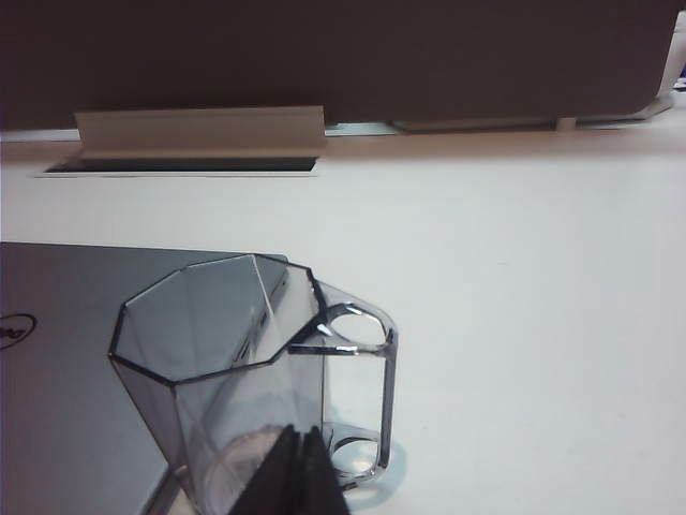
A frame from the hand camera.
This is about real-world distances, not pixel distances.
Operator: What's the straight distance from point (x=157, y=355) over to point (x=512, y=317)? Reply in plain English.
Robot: I'd say 22.8 centimeters.
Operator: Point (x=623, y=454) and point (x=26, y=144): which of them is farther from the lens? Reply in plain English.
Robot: Point (x=26, y=144) is further away.
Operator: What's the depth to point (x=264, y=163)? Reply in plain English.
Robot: Depth: 62.6 centimeters.
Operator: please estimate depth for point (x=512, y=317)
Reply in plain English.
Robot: It's about 33.0 centimeters away.
